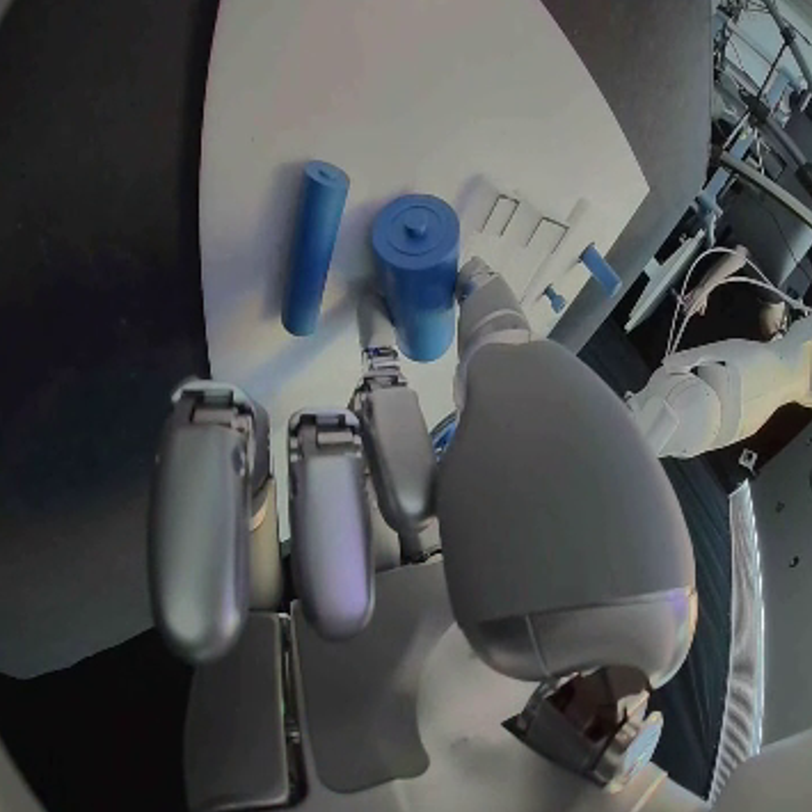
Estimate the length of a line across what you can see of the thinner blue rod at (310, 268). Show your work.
True size ≈ 4.8 cm
Edges: (299, 336), (328, 164)
Size in the image = √((328 - 299)² + (336 - 164)²) = 174 px
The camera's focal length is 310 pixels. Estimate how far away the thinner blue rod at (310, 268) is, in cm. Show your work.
Distance = focal length · true size / size in the image = 310 · 4.8 / 174 = 8.6 cm
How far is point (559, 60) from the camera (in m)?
0.10
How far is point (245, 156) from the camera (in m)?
0.07
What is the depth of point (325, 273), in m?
0.09
